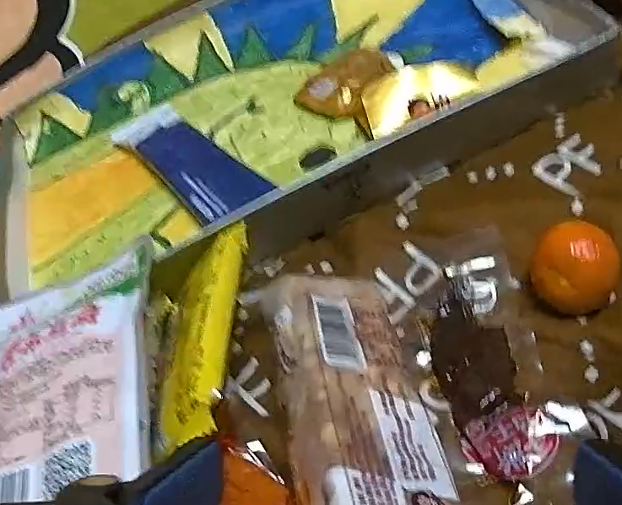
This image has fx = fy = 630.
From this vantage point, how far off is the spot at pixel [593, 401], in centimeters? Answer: about 18.7 cm
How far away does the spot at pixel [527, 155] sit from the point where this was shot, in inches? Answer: about 11.2 in
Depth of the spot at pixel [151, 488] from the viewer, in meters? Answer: about 0.107 m
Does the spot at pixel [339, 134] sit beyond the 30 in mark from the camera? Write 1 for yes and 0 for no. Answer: 0
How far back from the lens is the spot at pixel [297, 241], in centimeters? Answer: about 28.7 cm
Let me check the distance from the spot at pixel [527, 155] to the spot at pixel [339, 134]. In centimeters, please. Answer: about 10.8 cm
